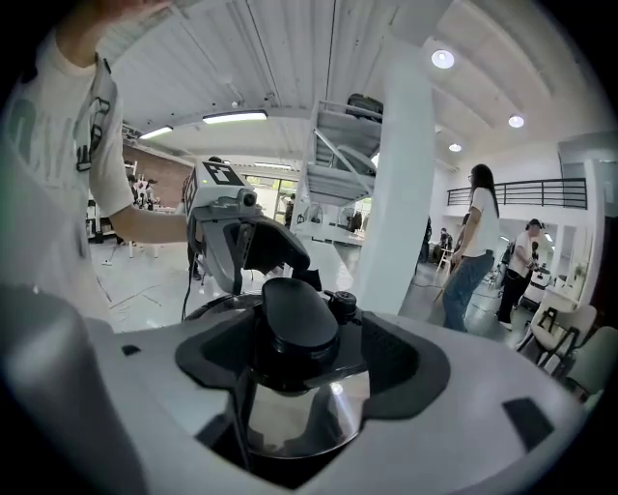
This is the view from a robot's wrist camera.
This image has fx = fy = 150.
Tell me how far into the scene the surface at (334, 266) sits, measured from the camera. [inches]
roughly 65.7 inches
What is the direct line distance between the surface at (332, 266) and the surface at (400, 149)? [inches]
roughly 52.2 inches
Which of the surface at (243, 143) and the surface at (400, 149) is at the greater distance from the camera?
the surface at (243, 143)
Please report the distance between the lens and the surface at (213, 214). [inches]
roughly 6.1 inches
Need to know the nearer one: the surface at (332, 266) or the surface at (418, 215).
the surface at (418, 215)
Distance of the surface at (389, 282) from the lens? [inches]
roughly 26.1 inches
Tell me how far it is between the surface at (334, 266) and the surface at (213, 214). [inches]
roughly 63.2 inches
